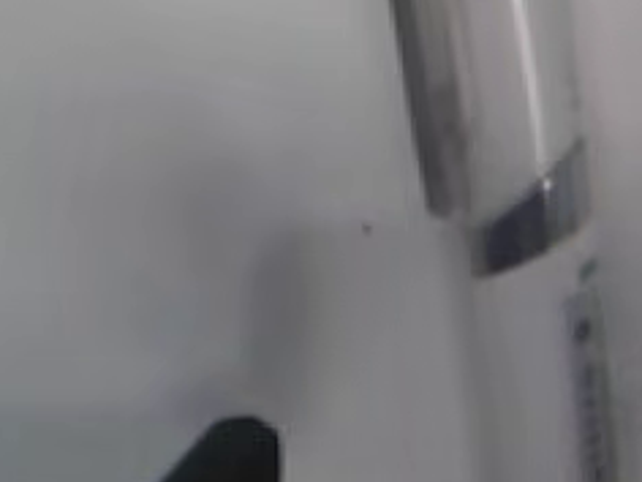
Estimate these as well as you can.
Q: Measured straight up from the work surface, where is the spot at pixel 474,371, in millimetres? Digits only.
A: 0
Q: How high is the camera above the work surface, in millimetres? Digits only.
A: 115
